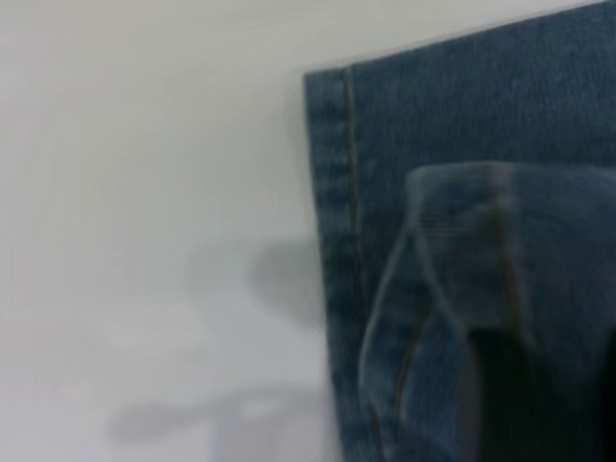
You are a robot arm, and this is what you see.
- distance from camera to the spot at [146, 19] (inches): 9.3
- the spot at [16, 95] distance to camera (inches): 8.9
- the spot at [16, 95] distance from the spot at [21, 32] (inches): 1.1
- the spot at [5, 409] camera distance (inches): 7.8
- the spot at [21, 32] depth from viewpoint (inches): 9.1
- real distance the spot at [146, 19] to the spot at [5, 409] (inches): 6.0
